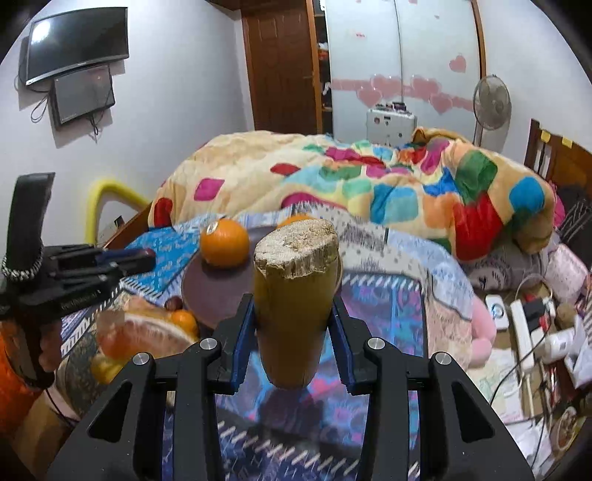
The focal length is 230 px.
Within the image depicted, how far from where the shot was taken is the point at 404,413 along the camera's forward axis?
1.63 inches

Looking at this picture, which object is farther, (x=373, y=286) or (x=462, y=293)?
(x=462, y=293)

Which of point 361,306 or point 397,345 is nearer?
point 397,345

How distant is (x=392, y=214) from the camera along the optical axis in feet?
1.559

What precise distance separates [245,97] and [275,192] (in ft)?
8.203

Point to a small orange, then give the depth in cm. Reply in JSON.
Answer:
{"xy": [185, 320], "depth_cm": 20.0}

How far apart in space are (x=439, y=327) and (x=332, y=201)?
34.1cm

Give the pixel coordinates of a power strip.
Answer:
(525,333)

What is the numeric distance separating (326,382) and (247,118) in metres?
2.903

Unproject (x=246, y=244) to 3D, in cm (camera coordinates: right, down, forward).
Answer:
(-5.3, -0.2, 28.5)

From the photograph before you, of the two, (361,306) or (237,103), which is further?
(237,103)

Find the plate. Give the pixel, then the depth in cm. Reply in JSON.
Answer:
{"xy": [222, 292], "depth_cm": 25.9}

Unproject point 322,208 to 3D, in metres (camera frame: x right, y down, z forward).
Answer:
(0.065, -0.074, 0.447)

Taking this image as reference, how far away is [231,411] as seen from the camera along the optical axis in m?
0.148

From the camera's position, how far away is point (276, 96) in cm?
223.8

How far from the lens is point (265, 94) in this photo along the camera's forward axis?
2.254 m

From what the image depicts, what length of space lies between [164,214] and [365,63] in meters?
1.860

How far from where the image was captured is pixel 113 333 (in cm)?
14.9

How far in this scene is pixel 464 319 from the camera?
0.336m

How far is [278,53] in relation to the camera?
189.0cm
